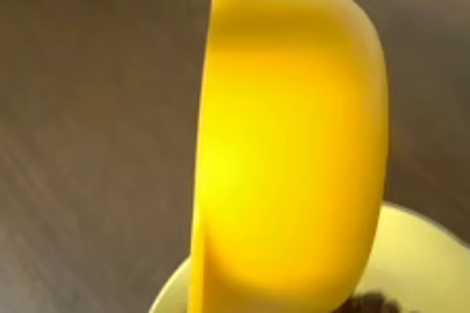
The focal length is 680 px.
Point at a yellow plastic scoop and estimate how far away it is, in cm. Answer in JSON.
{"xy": [292, 116], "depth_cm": 10.6}
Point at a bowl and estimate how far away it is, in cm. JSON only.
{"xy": [424, 267], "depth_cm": 23.3}
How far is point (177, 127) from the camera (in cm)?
41.9
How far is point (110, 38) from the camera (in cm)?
49.9
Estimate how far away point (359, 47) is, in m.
0.112
